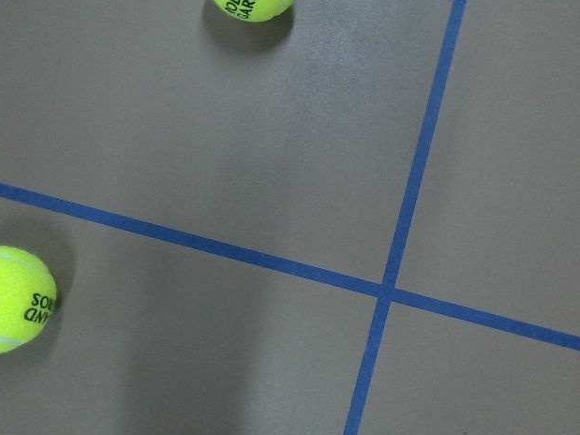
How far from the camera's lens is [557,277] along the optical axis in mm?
325

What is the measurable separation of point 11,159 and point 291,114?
0.21 m

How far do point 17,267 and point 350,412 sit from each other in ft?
0.81

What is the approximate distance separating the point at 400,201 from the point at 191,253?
0.16 metres

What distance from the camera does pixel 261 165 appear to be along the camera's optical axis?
1.068 feet

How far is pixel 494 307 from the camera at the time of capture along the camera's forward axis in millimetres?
323

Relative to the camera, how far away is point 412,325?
12.67 inches

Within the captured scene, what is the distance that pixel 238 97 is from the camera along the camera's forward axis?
0.33 meters

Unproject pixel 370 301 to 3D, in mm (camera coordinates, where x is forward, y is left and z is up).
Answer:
(323, -60, -62)

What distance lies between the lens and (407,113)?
0.33 meters

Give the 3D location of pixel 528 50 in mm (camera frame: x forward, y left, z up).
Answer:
(333, -185, 130)

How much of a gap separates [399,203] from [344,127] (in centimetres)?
7.2

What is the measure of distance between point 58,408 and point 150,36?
0.934ft

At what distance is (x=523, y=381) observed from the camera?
32.1 centimetres

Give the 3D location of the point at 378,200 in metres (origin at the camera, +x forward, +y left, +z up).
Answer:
(0.326, -0.066, 0.013)

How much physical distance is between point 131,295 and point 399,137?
0.764ft

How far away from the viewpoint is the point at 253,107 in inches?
12.89

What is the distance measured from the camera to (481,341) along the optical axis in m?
0.32
